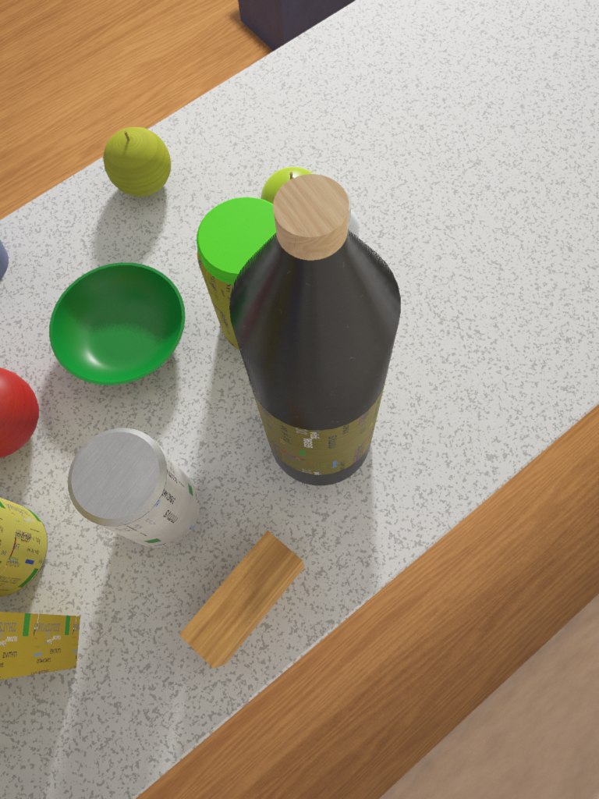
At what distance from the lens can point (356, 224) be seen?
52.1 centimetres

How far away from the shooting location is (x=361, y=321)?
0.29 metres

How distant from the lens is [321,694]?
1.14 m

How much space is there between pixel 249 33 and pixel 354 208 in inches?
54.81

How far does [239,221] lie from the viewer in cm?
45.6

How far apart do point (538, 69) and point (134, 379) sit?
1.772 feet

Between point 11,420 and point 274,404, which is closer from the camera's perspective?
point 274,404

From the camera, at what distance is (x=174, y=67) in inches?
66.58

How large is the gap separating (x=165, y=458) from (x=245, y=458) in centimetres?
12.5

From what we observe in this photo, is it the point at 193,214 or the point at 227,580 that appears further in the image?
the point at 193,214

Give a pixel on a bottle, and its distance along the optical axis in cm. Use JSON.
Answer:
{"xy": [316, 332], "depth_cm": 28.3}

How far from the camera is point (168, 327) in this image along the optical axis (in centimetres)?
57.0

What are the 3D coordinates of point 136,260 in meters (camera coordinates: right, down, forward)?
(-0.159, -0.136, 0.606)

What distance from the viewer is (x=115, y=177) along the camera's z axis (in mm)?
593

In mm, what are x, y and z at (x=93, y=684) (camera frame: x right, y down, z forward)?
(-158, 218, 475)

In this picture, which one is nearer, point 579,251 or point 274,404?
point 274,404

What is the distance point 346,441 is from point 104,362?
265 mm

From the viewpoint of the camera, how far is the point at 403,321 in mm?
571

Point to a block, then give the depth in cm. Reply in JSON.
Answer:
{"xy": [242, 600], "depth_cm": 44.2}
